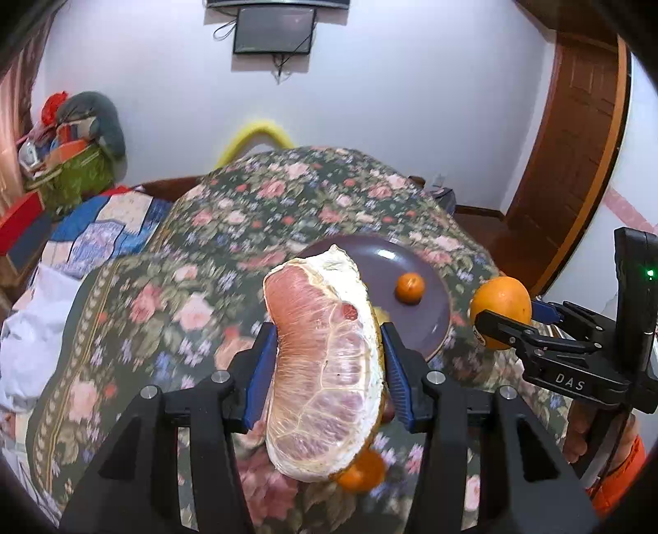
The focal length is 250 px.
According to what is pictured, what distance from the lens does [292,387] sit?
97 mm

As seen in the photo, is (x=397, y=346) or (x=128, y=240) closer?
(x=397, y=346)

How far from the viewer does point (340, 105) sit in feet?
3.988

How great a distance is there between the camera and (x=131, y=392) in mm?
149

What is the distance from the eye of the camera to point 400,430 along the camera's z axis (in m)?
0.171

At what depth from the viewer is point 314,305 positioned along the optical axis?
11.5cm

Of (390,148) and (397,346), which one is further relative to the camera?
(390,148)

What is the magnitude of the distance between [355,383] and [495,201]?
2.444m

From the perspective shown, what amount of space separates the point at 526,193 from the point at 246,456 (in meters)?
2.409

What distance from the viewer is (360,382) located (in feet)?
0.294

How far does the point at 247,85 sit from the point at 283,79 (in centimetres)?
19.0

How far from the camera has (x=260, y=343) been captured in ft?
0.318

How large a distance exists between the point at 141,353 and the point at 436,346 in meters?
0.293

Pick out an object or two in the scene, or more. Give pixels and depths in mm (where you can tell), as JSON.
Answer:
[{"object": "wooden door", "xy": [576, 144]}, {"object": "large peeled pomelo segment", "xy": [323, 362], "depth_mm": 98}]

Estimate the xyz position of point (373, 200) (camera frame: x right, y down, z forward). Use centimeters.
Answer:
(9.9, -14.4, 55.2)

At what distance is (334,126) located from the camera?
1.299m

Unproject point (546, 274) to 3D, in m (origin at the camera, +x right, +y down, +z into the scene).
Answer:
(1.168, 0.053, 0.987)

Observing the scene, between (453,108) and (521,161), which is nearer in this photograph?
(453,108)
